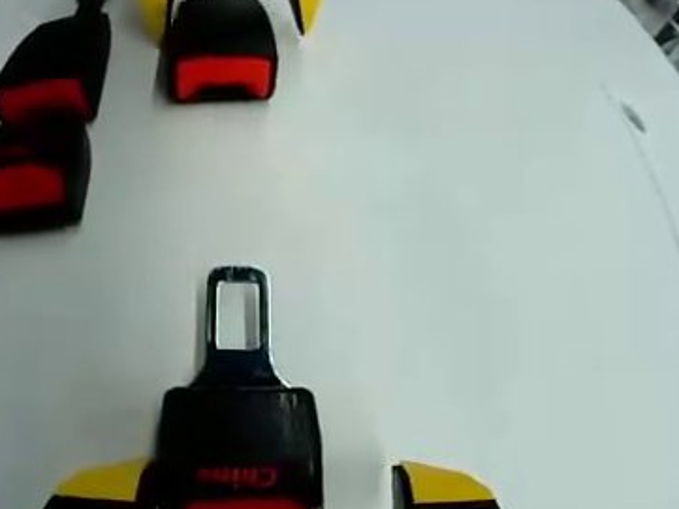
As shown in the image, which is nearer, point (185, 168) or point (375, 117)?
point (185, 168)

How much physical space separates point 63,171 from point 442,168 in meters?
0.19

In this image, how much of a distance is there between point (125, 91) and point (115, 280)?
107 mm

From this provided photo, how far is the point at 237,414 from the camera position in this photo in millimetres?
111

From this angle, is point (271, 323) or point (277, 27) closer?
point (271, 323)

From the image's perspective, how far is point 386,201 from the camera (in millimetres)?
194

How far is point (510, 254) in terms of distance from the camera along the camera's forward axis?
8.24 inches

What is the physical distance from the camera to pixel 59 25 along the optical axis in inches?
5.83

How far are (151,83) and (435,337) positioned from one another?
7.57 inches

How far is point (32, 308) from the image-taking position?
0.12 m

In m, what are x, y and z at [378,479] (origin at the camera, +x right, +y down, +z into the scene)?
(0.020, 0.091, 0.144)

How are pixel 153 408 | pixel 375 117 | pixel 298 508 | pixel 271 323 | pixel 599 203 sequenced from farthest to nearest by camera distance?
1. pixel 599 203
2. pixel 375 117
3. pixel 271 323
4. pixel 153 408
5. pixel 298 508

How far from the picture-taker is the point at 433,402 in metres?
0.16

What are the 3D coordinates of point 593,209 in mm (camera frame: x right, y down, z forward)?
(197, -35, 260)

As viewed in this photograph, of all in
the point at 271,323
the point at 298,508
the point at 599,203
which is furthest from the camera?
the point at 599,203

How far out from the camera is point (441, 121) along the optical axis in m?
0.23

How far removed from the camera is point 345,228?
181 mm

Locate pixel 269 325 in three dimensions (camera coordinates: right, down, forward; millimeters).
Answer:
(-27, 28, 154)

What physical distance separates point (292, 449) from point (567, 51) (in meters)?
0.50

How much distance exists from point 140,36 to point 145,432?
220 mm

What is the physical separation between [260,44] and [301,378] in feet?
0.49

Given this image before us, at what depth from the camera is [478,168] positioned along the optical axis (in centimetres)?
22.7

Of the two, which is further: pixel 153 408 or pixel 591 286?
pixel 591 286
